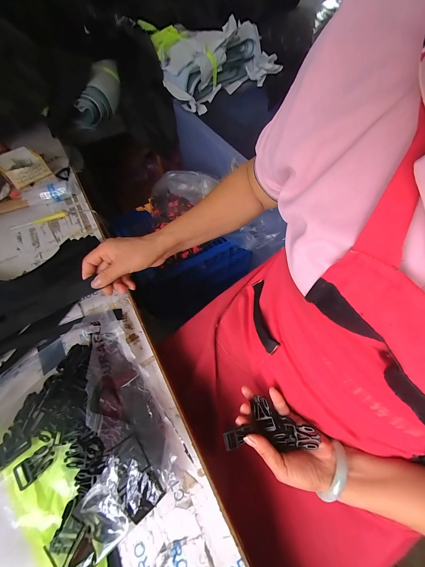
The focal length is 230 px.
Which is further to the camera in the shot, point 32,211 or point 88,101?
point 88,101

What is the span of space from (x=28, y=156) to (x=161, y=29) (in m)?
0.703

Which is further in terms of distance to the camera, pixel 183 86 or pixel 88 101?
pixel 183 86

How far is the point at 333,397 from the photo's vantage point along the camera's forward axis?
27.1 cm

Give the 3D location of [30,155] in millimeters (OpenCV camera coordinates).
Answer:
(-498, -350, 616)

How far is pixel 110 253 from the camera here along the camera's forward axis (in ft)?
1.136

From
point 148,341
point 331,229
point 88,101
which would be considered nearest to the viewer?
point 331,229

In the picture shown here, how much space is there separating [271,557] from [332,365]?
267 mm

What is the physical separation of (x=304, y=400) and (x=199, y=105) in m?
0.988

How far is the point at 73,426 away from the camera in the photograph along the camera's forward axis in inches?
12.39

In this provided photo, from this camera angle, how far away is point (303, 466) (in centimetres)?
28.0

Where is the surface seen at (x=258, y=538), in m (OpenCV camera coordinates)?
(0.062, 0.342, 0.303)

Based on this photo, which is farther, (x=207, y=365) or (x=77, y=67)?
(x=77, y=67)

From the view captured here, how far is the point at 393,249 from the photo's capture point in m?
0.165

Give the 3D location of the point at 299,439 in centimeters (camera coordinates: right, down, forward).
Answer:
(11.7, 21.2, 30.6)

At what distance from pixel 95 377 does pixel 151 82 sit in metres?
0.990

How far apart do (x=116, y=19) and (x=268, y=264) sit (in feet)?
3.878

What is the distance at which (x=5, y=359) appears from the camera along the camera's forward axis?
0.367 metres

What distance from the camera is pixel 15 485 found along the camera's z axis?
291 millimetres

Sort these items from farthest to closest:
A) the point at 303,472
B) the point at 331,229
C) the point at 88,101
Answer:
the point at 88,101 → the point at 303,472 → the point at 331,229

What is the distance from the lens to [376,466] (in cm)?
27.5

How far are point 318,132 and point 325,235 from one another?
0.084 m

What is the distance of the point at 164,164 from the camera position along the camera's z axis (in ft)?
3.157
